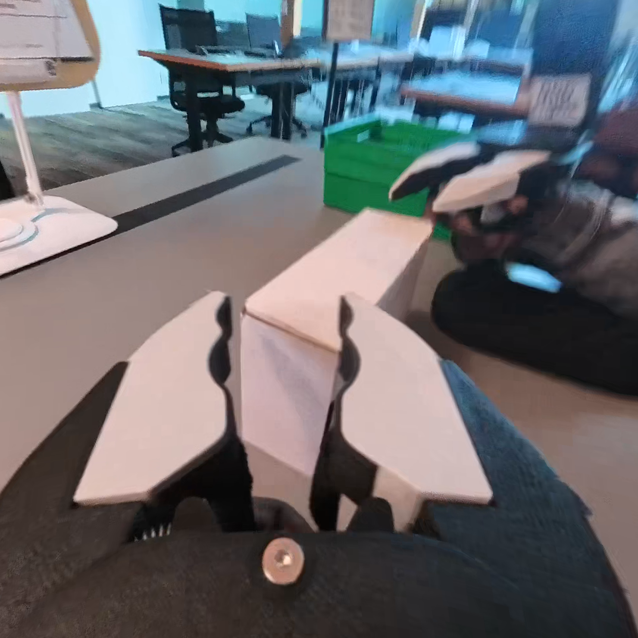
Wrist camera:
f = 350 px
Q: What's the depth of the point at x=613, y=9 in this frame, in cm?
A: 23.4 centimeters
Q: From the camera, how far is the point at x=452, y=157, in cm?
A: 27.2 centimeters
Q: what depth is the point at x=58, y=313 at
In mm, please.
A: 283 millimeters
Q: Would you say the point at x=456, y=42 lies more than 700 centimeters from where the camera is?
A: No
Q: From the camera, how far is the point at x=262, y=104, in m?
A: 4.635 meters
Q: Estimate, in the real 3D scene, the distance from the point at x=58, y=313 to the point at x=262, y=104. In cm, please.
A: 525.3 centimeters
